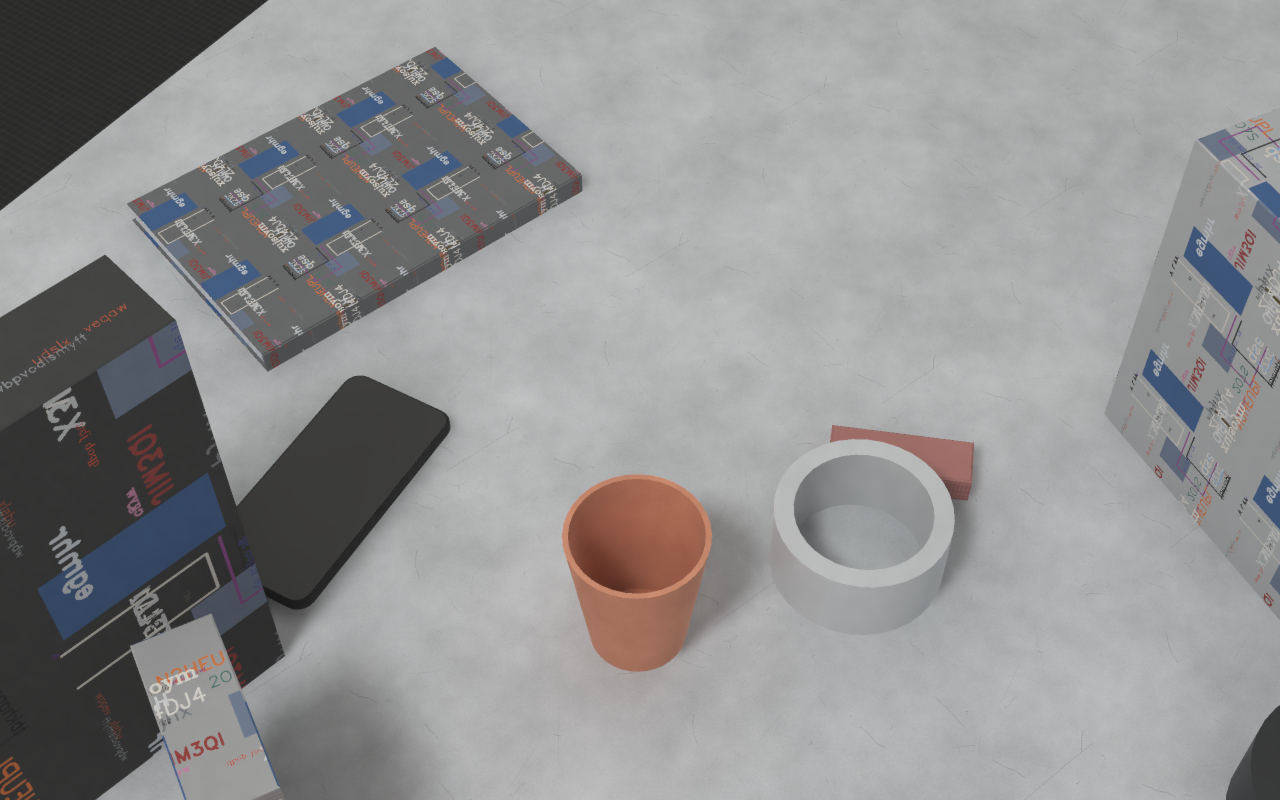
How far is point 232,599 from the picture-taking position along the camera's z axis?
2.839 feet

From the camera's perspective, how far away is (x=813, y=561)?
35.92 inches

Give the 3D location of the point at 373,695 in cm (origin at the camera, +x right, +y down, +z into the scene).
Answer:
(-14.2, 15.7, 91.8)

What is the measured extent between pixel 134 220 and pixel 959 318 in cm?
54.1

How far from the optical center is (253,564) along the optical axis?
33.89 inches

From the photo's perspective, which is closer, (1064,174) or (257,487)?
(257,487)

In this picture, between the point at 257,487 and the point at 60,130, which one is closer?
the point at 257,487

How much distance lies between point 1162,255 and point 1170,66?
36.3cm

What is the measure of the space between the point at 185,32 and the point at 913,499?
1.77 m

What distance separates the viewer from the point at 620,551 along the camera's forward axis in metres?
0.93

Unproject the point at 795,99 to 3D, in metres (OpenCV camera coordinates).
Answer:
(0.109, -0.211, 1.211)

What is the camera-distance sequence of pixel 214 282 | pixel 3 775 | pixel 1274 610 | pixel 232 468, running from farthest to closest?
pixel 214 282, pixel 232 468, pixel 1274 610, pixel 3 775

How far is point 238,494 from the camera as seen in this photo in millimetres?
1000

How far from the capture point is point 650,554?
933 mm

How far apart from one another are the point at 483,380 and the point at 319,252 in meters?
0.14

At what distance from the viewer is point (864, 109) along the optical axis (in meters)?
1.20

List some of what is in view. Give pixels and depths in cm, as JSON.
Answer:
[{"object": "phone", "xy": [335, 486], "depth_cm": 99.3}]

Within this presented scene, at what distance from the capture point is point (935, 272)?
3.633ft
